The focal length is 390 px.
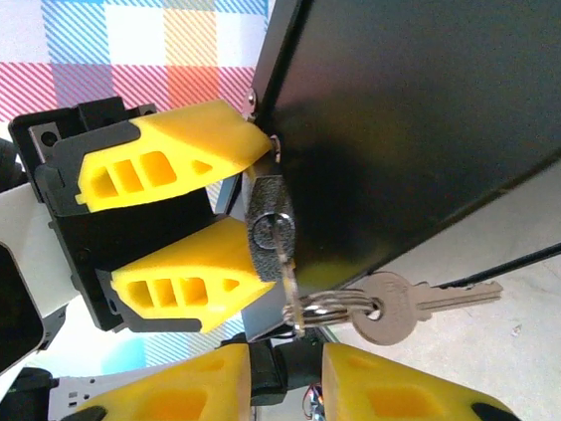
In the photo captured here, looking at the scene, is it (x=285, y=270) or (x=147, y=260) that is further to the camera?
(x=147, y=260)

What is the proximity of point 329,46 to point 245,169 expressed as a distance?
0.041 metres

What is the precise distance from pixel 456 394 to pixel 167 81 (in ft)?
2.274

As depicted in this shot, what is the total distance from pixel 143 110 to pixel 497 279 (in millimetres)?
247

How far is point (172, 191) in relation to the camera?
0.120 meters

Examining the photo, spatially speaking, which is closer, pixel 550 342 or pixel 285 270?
pixel 285 270

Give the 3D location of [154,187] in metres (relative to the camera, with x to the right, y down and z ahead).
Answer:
(-0.039, -0.007, 0.121)

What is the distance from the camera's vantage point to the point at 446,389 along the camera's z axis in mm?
67

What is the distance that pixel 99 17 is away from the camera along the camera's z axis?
0.609 m

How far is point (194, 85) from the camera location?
0.687m

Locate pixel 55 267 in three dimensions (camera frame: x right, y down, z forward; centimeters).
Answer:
(-9.3, 2.3, 16.0)

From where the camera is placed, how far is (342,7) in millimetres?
96

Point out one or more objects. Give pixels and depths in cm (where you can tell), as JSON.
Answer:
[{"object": "padlock", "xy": [266, 226], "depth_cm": 10.6}, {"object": "key", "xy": [288, 276]}]

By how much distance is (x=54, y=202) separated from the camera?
140mm

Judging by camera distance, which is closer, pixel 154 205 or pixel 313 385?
pixel 154 205

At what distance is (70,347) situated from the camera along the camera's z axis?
68.7 centimetres

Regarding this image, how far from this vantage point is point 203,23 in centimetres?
66.4

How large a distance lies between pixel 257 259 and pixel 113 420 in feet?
0.183
